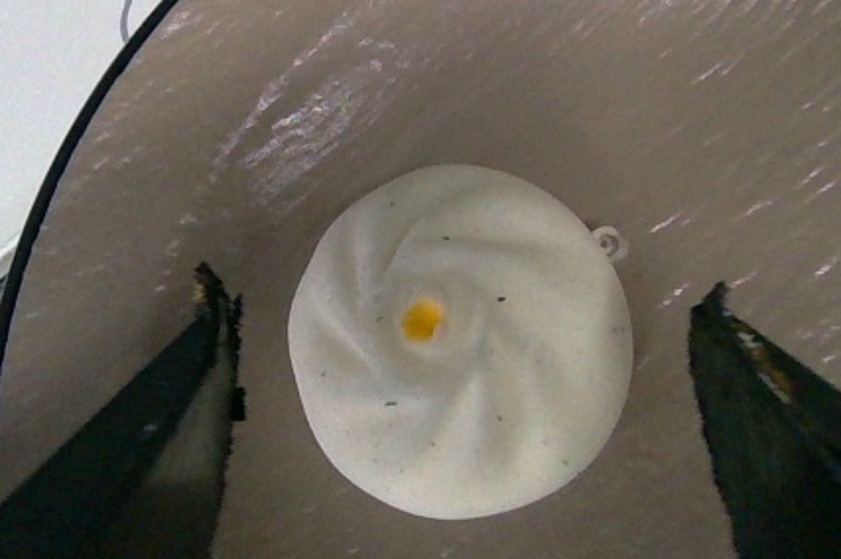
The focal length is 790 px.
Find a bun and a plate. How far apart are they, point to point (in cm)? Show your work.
Bun: at (461, 343), depth ≈ 11.9 cm
Plate: at (741, 36), depth ≈ 14.6 cm
Offset across the image ≈ 7.5 cm
Depth offset = 14.6 − 11.9 = 2.7 cm
Total distance = √(offset across the image² + depth offset²) = √(7.5² + 2.7²) = 8.0 cm
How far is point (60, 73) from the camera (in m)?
0.247
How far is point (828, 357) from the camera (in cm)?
12.7
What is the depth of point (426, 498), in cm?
11.7
